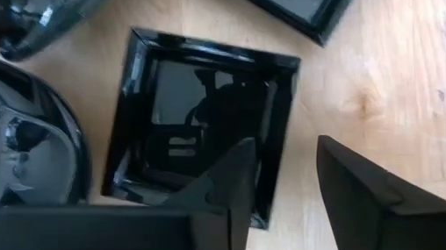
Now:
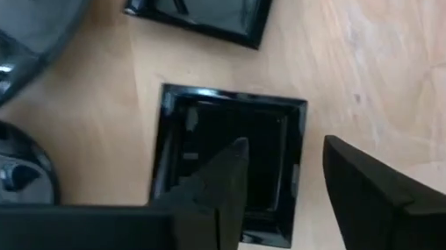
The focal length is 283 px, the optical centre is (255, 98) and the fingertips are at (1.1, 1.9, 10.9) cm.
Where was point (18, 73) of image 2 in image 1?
[52, 19]
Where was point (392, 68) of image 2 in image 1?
out of view
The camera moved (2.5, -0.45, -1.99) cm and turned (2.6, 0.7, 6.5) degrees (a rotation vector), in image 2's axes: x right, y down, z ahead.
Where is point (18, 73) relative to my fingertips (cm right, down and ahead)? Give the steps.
Match in image 1: (52, 19)
Lens distortion: small
Corrected for the turn = (52, 19) rotated by (-2.6, -0.7, -6.5) degrees = (42, 56)
Shift in x = 42 - 18 = 24 px
Pixels from centre = 42 - 255 = -213 px
Depth = (focal length * move right - pixels from centre * move ahead) / shift = (283 * 2.5 - (-213) * (-1.99)) / 24 = (707.5 - 423.87) / 24 = 283.63 / 24 = 11.8 cm
Right of the camera = (x - centre x) * depth / focal length = (18 - 255) * 11.8 / 283 = -9.9 cm
Down from the camera = (y - centre y) * depth / focal length = (73 - 98) * 11.8 / 283 = -1.0 cm
Offset = (right, down, depth) - fingertips = (-9.9, -1.0, 11.8) - (1.1, 1.9, 10.9) = (-11.0, -2.9, 0.9) cm
Between the fingers? no
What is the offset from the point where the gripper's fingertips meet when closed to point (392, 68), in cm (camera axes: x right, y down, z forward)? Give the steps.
Match in image 1: out of view, so can't triangulate
Depth by eye: about 13.4 cm
Right of the camera = (x - centre x) * depth / focal length = (392 - 255) * 13.4 / 283 = 6.5 cm
Down from the camera = (y - centre y) * depth / focal length = (68 - 98) * 13.4 / 283 = -1.4 cm
Offset = (right, down, depth) - fingertips = (6.5, -1.4, 13.4) - (1.1, 1.9, 10.9) = (5.4, -3.3, 2.5) cm
Between the fingers? no
